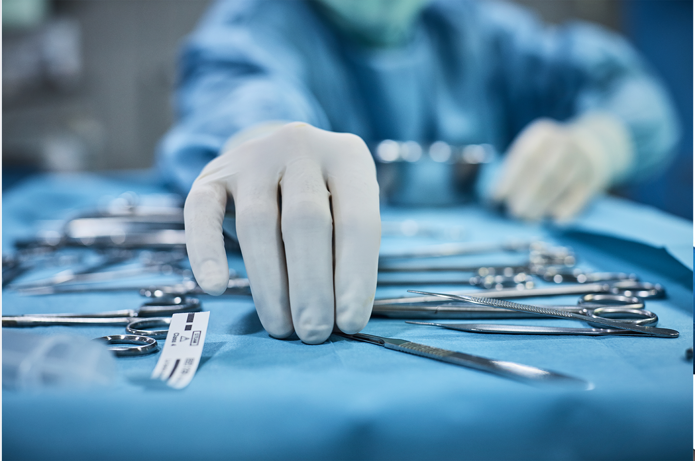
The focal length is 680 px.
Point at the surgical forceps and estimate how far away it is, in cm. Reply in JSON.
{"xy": [558, 313], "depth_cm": 32.0}
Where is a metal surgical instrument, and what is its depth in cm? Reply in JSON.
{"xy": [549, 290], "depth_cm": 37.4}
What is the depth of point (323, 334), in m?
0.304
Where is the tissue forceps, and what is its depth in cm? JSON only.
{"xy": [497, 312], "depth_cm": 33.5}
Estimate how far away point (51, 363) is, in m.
0.250
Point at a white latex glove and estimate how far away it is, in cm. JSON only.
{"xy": [296, 231], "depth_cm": 30.4}
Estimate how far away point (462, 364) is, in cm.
27.8
